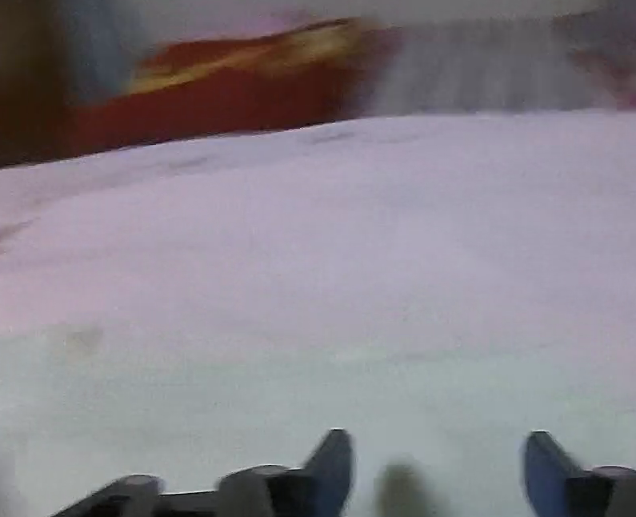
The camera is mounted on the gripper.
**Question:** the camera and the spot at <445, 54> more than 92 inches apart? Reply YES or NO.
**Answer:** NO

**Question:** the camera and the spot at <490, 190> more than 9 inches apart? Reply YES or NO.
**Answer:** YES

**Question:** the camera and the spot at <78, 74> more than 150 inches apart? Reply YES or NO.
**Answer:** NO

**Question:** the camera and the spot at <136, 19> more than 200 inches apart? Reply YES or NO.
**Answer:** NO

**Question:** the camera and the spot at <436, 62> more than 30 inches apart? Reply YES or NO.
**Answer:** YES

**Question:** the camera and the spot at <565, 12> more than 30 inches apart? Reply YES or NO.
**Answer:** YES

